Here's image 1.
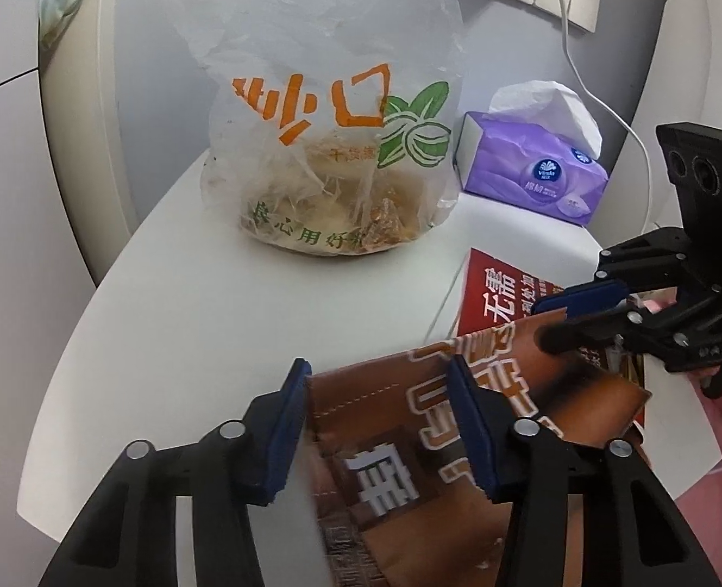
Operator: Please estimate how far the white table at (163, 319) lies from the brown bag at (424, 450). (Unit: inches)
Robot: 5.1 inches
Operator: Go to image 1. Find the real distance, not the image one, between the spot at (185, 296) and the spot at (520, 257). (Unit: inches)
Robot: 8.3 inches
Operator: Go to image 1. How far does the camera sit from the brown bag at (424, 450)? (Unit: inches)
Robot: 4.3 inches
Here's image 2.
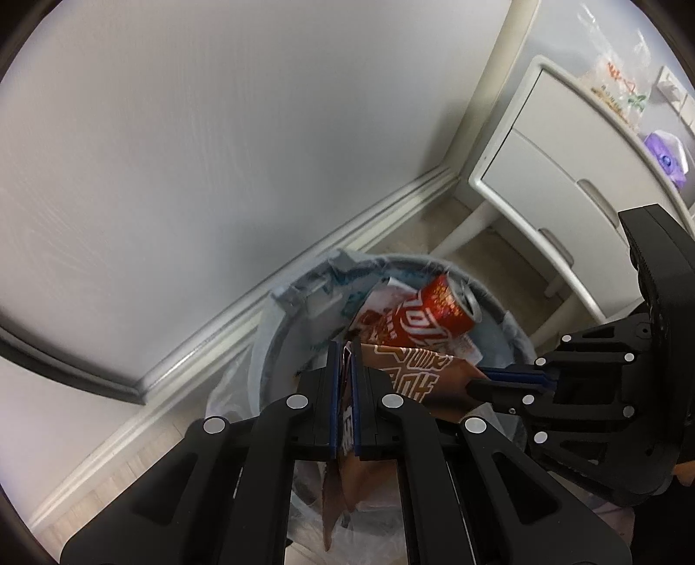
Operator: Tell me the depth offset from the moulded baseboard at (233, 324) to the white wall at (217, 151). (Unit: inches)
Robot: -7.9 inches
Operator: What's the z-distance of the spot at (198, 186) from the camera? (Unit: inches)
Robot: 8.2 inches
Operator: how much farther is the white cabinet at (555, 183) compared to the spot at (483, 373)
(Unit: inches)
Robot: 5.4 inches
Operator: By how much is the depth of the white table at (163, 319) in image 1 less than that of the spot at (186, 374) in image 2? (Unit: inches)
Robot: 8.2 inches
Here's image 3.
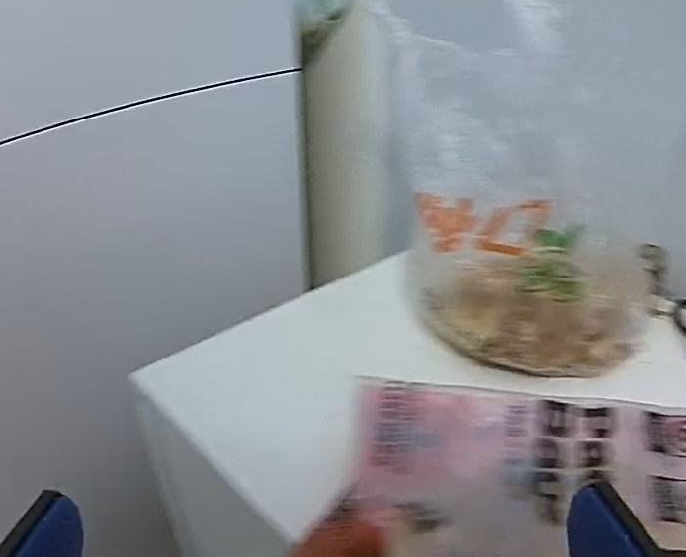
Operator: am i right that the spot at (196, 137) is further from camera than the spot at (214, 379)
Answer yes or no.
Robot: Yes
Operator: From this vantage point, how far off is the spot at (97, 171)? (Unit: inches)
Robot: 17.5 inches
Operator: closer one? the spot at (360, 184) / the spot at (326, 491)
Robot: The spot at (326, 491)
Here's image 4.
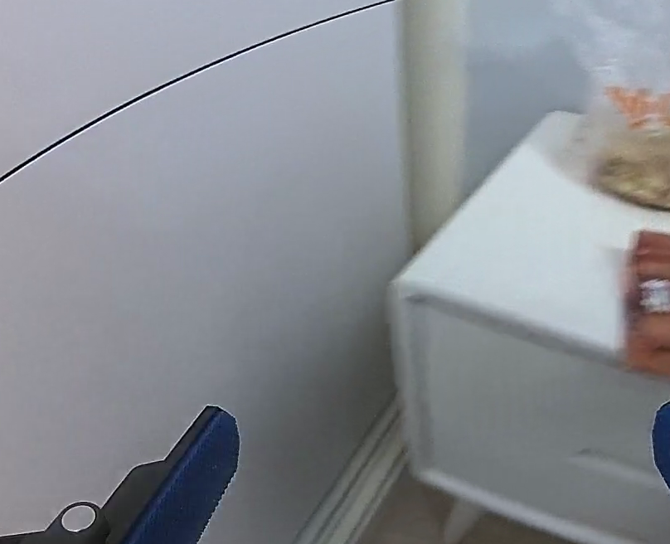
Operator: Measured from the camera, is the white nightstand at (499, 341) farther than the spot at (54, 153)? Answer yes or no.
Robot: Yes
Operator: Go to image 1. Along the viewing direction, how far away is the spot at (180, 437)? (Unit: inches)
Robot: 4.1 inches
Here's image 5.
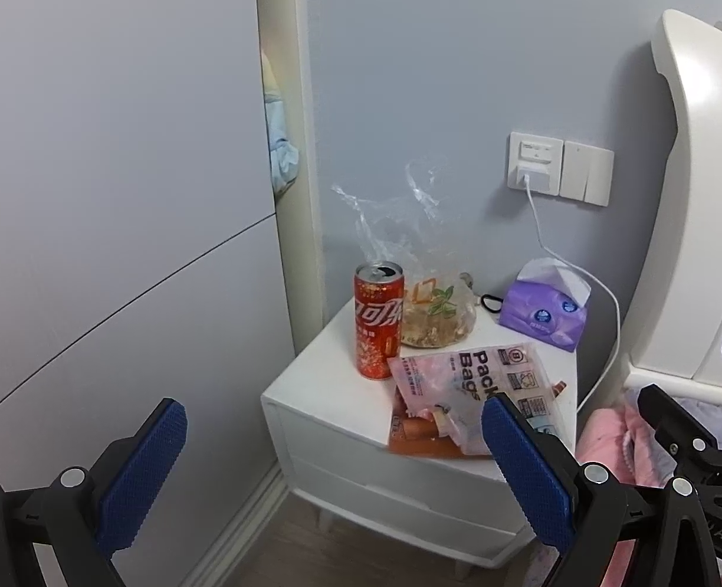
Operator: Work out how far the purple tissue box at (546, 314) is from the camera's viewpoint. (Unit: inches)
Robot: 19.3 inches
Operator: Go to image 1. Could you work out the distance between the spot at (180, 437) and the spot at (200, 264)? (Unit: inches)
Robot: 3.9 inches
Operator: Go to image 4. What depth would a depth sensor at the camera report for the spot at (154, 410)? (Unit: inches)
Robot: 14.2 inches
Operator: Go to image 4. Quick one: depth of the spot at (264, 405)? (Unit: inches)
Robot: 19.0 inches
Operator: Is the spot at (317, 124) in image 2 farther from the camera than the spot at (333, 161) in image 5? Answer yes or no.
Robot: No
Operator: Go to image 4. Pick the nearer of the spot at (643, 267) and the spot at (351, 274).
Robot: The spot at (643, 267)
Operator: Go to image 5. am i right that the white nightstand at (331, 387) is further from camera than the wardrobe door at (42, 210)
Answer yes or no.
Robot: Yes
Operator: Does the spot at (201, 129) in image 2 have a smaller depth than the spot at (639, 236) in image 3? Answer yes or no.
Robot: Yes
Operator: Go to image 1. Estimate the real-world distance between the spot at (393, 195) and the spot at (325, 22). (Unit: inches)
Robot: 3.8 inches
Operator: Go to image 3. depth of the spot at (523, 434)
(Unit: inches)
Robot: 10.3 inches
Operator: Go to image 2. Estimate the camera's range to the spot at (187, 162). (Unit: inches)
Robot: 7.1 inches
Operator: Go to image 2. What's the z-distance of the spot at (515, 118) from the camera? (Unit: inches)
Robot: 11.0 inches
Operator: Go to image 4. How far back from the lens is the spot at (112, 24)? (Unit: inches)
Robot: 9.9 inches
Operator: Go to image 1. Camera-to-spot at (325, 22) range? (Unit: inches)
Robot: 4.5 inches
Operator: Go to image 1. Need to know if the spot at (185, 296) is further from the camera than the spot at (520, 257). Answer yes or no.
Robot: No
